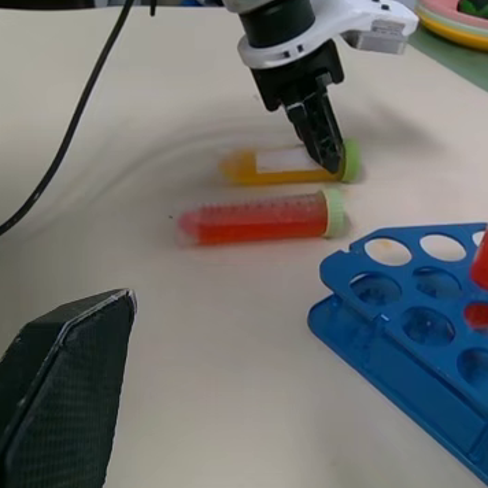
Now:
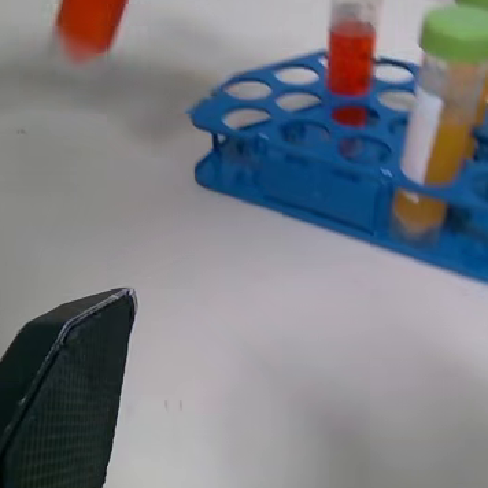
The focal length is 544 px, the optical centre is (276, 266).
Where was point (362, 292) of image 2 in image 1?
out of view
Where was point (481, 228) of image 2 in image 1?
out of view
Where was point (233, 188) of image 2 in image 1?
[341, 347]
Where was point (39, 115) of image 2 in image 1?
[190, 204]
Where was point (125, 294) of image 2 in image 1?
on the gripper
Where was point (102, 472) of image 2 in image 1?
on the gripper
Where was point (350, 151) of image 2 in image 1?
[470, 361]
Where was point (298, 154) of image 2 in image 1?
[413, 351]
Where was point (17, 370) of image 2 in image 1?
on the gripper
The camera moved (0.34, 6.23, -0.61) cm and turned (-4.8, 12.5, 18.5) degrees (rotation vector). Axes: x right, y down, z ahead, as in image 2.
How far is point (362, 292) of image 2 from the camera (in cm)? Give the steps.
Match in image 1: out of view, so can't triangulate
Depth by eye ~ 26.4 cm
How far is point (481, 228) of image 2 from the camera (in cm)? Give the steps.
Match in image 1: out of view, so can't triangulate
Depth by eye ~ 28.6 cm
